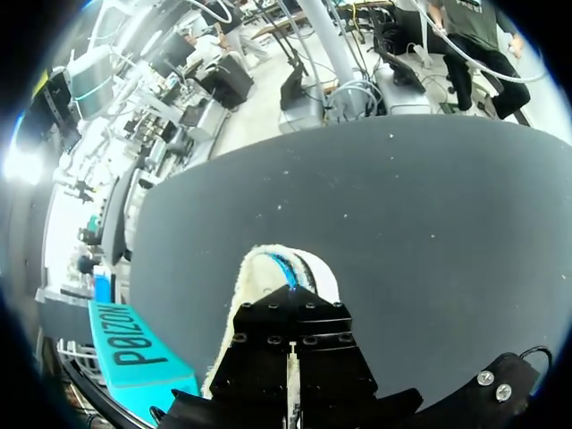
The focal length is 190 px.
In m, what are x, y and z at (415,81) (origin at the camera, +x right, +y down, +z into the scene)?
(0.554, -0.623, 0.538)

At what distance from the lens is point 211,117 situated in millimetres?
1566

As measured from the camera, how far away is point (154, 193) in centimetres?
43.4

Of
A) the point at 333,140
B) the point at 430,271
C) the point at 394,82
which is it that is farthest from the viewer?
the point at 394,82

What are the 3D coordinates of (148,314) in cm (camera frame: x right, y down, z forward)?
(-33.3, 21.9, 30.4)

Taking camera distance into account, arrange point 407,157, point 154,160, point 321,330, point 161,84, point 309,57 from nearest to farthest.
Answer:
point 321,330 → point 407,157 → point 309,57 → point 161,84 → point 154,160

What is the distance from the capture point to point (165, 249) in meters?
0.310

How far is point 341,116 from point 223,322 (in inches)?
37.18

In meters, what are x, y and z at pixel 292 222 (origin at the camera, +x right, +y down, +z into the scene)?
(0.001, 0.003, 0.194)

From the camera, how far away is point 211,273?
23.0cm

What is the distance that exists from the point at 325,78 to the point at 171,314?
1.834 m

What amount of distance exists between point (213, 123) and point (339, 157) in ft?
6.134

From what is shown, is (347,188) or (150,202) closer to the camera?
(347,188)

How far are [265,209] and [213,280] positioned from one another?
0.389 feet

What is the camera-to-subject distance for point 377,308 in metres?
0.134

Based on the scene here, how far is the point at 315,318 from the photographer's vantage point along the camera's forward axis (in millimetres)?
77

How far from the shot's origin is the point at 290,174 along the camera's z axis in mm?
212

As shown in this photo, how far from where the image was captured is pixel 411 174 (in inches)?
5.85

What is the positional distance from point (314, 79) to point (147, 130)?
3.340 m

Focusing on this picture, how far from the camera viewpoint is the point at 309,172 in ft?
0.661

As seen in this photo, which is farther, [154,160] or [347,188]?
[154,160]

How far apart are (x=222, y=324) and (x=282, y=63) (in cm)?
260.8
